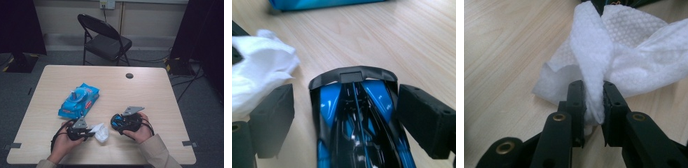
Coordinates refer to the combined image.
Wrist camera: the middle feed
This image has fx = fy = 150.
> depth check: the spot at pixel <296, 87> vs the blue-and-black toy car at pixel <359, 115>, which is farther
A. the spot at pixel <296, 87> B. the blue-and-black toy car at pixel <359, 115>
A
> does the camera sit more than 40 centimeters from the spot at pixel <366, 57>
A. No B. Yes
A
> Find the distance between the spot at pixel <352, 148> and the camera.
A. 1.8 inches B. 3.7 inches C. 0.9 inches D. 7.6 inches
B
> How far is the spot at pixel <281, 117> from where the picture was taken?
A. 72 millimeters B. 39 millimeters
A
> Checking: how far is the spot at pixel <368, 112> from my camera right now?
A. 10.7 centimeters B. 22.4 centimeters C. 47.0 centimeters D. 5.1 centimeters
A
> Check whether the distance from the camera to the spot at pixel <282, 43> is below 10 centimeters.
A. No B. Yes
A
